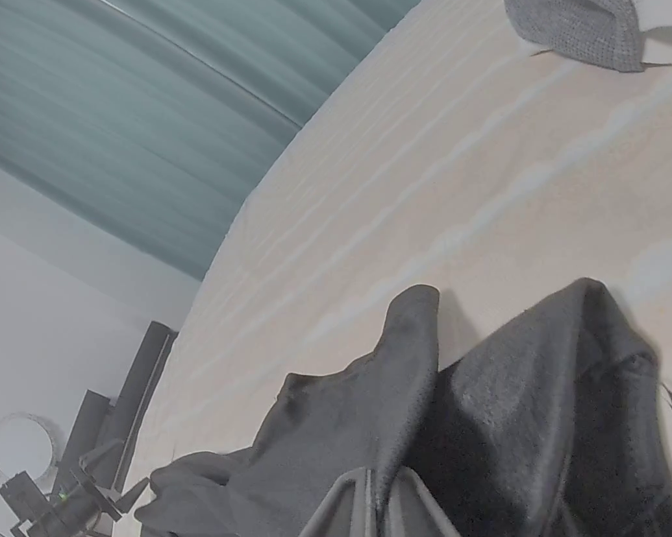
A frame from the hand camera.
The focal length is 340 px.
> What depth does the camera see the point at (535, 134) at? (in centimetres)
16.5 cm.
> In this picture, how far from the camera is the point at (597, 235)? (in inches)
4.3 in.
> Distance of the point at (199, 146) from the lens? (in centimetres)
173.3 cm.
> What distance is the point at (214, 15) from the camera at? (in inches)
47.8 in.
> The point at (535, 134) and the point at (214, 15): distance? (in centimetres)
158.2 cm.
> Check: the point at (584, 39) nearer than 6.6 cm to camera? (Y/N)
N.
